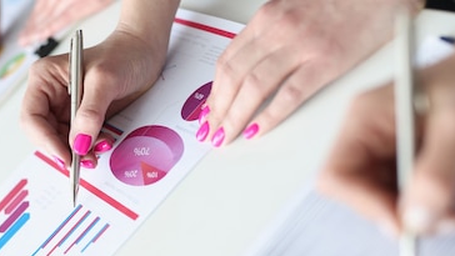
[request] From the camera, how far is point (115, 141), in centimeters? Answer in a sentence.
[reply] In this image, the depth of point (115, 141) is roughly 71 cm.
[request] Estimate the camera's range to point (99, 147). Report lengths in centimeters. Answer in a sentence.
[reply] Point (99, 147) lies at roughly 71 cm from the camera.
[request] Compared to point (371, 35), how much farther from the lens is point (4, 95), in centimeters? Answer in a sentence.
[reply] Point (4, 95) sits deeper in the scene than point (371, 35), by 25 cm.
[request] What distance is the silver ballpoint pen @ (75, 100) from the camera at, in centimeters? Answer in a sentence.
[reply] Judging by eye, the silver ballpoint pen @ (75, 100) is 71 cm from the camera.
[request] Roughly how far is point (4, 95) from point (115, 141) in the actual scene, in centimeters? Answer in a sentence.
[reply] The distance separating point (4, 95) and point (115, 141) is roughly 20 cm.
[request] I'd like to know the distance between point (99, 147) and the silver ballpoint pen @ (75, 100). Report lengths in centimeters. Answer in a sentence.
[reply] The vector from point (99, 147) to the silver ballpoint pen @ (75, 100) has a length of 4 cm.
